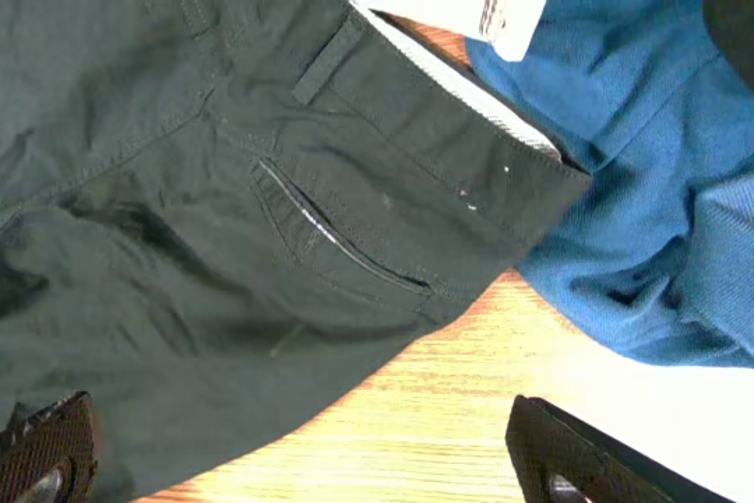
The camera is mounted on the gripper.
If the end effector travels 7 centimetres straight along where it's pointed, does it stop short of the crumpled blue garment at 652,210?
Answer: yes
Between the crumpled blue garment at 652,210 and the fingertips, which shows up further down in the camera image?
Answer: the fingertips
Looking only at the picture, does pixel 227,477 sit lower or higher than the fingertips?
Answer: lower
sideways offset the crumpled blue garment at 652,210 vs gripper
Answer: 0.154 metres right
